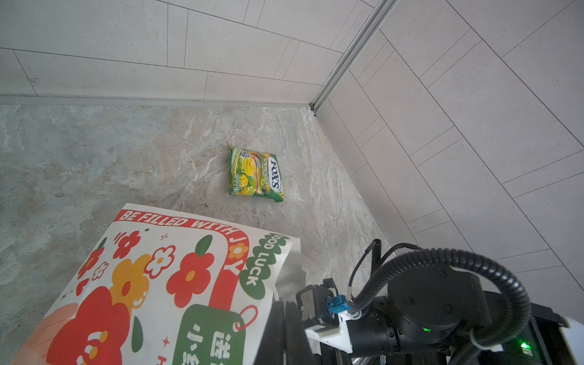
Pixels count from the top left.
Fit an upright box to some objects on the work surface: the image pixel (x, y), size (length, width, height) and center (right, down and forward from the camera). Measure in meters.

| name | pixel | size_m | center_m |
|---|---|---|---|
| green yellow candy packet | [252, 173] | [0.132, 0.115, 0.038] | [-0.093, -0.015, 0.520] |

